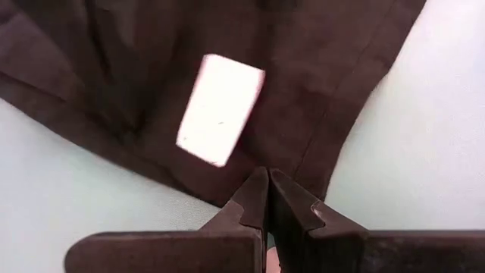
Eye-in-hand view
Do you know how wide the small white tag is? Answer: The real width of the small white tag is roughly 0.034 metres.
